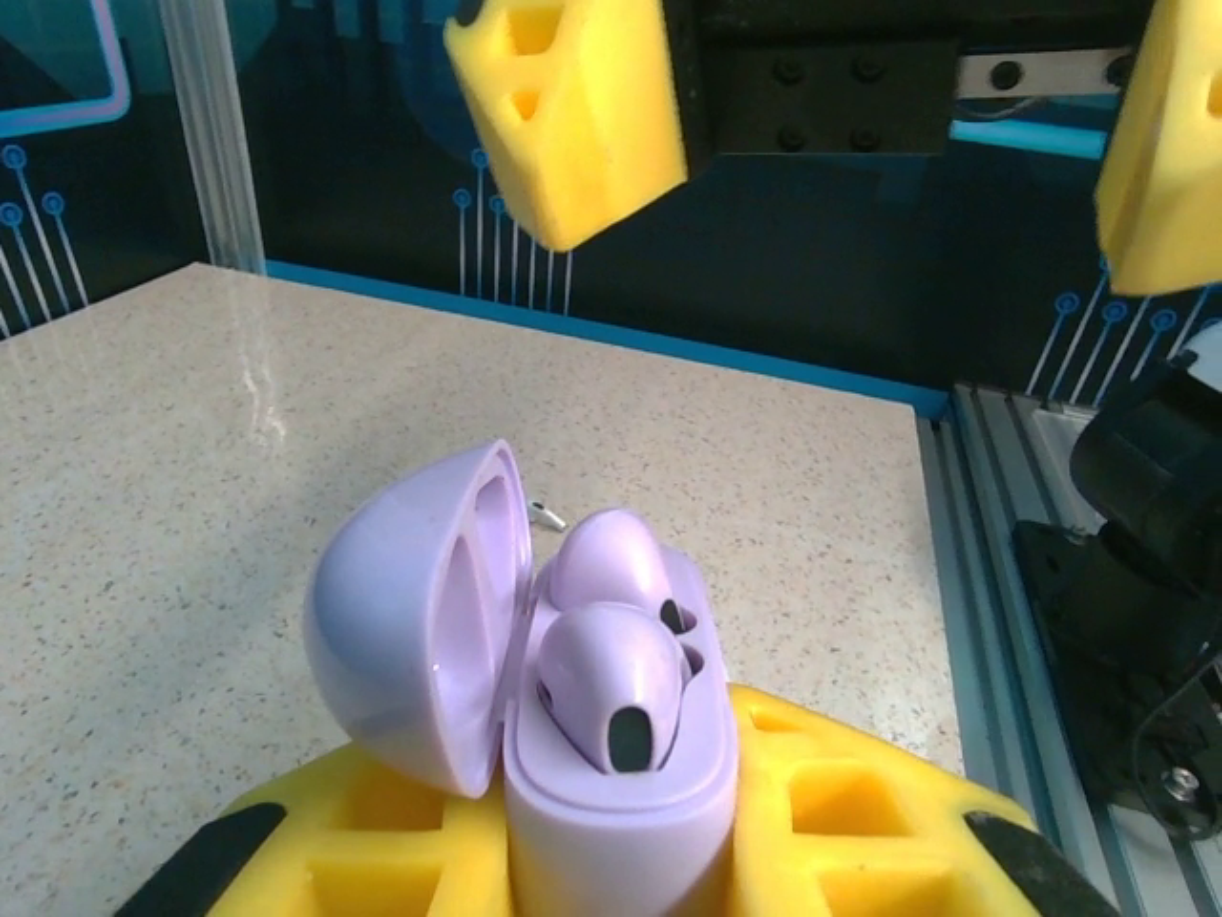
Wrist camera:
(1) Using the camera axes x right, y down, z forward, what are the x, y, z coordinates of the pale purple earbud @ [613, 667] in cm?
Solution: (0.0, 1.7, 6.0)
